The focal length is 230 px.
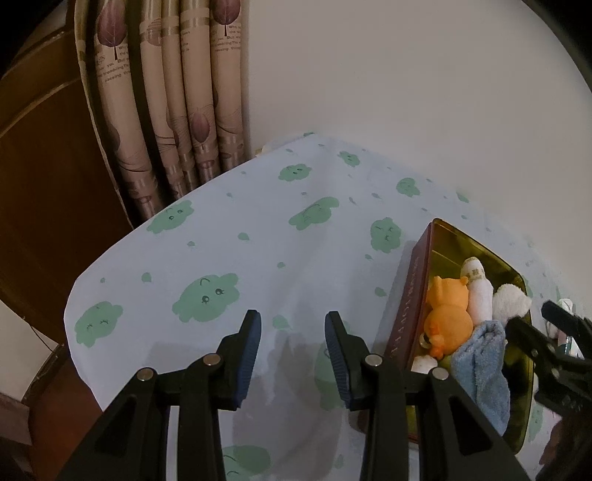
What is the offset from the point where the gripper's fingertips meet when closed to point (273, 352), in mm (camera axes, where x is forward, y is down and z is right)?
(31, 39, -13)

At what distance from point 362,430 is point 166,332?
175 mm

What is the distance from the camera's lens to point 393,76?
30.5cm

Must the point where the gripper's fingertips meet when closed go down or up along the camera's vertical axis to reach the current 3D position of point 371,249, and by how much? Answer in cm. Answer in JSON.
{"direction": "up", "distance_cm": 4.0}

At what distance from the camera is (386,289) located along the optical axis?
0.220 meters

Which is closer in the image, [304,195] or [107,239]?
[304,195]

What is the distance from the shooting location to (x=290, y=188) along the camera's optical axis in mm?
314

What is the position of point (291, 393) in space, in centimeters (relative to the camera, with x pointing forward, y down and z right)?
(14.2, 10.0, 0.0)

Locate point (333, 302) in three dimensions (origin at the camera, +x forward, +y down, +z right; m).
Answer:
(0.202, 0.043, 0.038)

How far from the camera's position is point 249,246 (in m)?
0.235

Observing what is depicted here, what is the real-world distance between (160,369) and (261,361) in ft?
0.269

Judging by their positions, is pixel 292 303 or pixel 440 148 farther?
pixel 440 148

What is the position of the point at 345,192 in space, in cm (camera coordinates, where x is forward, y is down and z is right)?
(31.5, -9.0, 7.7)

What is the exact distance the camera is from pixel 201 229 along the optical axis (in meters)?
0.243

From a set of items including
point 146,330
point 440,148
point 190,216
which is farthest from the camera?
point 440,148

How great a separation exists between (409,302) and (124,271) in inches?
11.16

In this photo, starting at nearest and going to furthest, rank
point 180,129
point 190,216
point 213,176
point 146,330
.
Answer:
point 146,330
point 190,216
point 180,129
point 213,176

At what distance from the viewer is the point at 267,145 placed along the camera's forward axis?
22.28 inches

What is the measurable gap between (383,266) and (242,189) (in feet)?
0.687

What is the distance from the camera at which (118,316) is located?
0.526 feet

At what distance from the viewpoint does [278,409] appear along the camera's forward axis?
0.439 feet

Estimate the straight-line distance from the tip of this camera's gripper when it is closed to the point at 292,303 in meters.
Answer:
0.063

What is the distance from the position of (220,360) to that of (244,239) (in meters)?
0.177

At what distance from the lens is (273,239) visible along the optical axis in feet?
0.806

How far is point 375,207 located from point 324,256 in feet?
0.440

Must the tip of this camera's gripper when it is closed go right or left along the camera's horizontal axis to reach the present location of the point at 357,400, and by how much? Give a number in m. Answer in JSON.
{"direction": "right", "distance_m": 0.022}

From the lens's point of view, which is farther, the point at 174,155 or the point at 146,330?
the point at 174,155
